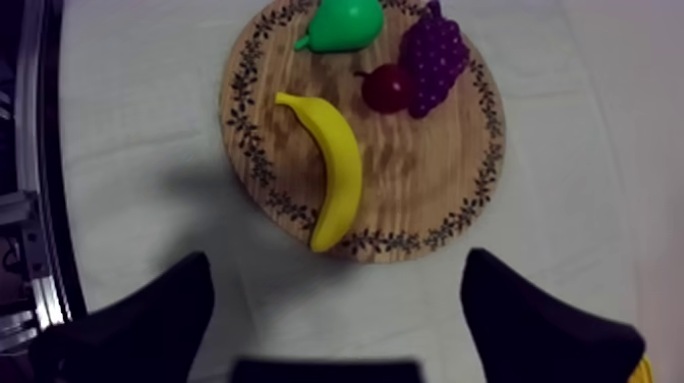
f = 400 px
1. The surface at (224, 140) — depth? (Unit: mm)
Roughly 333 mm
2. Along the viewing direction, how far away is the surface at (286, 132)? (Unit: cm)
Roughly 35.8 cm
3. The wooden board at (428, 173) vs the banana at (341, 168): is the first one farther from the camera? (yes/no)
Yes
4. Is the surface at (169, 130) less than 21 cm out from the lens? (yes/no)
No
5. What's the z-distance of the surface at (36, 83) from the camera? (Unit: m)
Roughly 0.290 m
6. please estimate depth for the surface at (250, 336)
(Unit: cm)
Roughly 32.6 cm
